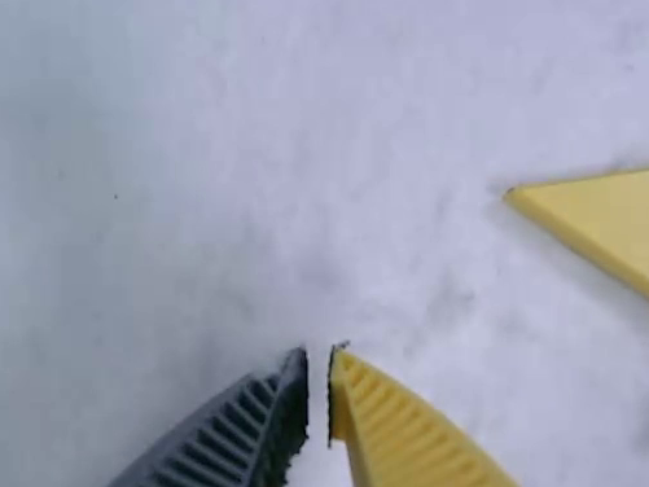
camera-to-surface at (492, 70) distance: 14.9 cm
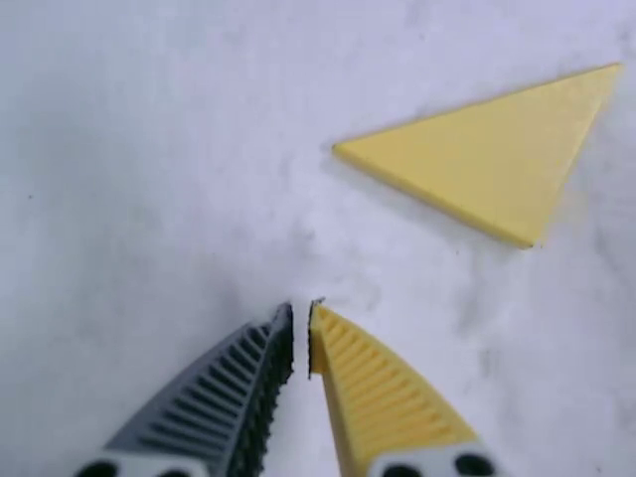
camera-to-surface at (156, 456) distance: 7.7 cm
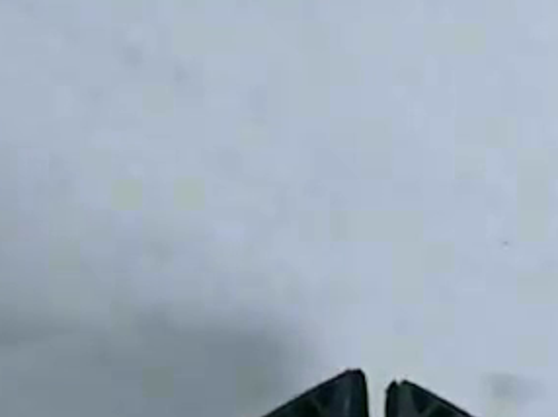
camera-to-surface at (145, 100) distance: 14.6 cm
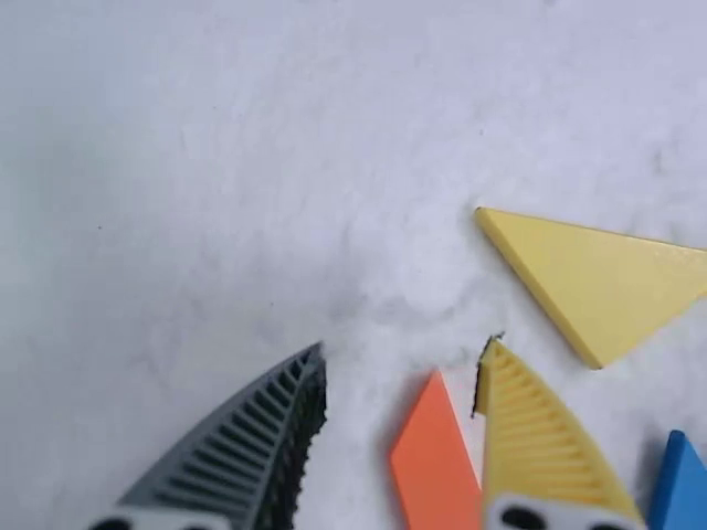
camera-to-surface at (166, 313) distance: 15.9 cm
